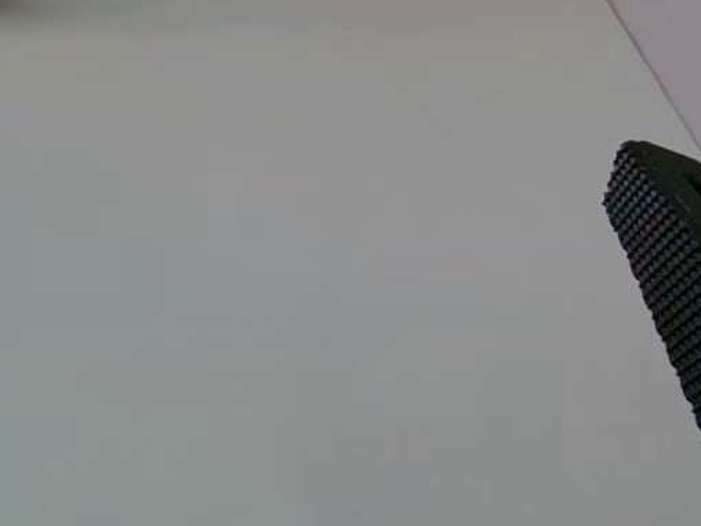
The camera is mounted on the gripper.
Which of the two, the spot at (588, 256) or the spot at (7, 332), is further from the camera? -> the spot at (588, 256)
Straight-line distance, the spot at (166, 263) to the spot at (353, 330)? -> roughly 3.2 inches
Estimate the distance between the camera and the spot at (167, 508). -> roughly 11.1 inches
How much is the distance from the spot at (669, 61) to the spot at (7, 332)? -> roughly 14.7 inches
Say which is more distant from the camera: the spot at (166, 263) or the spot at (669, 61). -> the spot at (669, 61)
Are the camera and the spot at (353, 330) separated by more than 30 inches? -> nope
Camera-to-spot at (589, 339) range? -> roughly 14.6 inches
